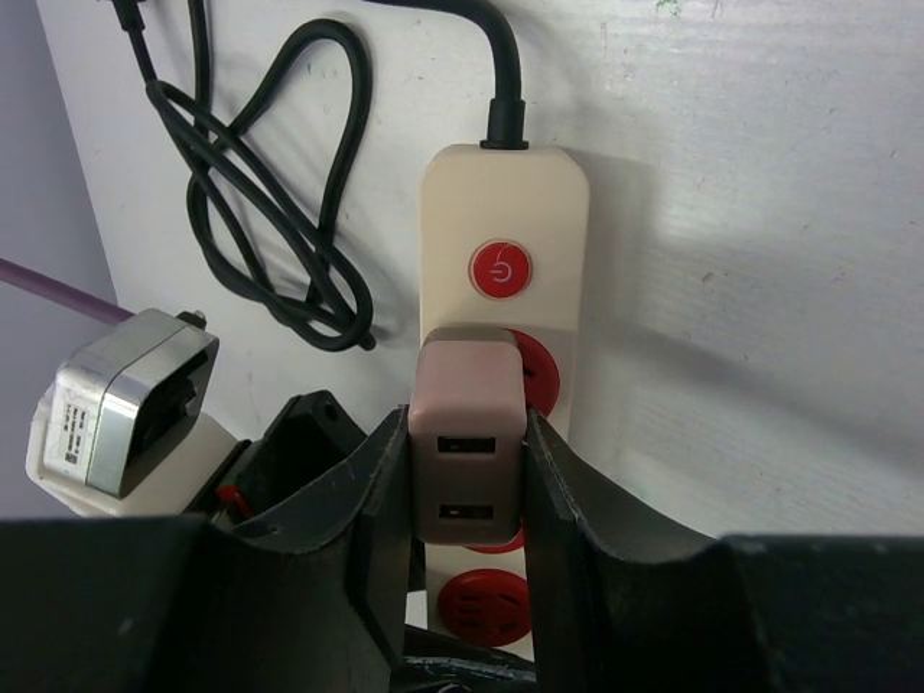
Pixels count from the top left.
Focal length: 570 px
Input: What's the distance to the red switch seen at (501, 267) from the camera position?
Options: 0.209 meters | 0.149 meters
Output: 0.149 meters
Input: gripper aperture needed for the red switch seen at (501, 267) in m?
Output: 0.016 meters
